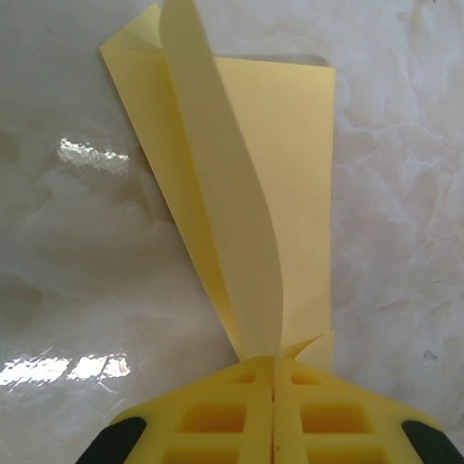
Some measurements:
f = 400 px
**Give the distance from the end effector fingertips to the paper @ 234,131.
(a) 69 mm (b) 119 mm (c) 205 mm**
a

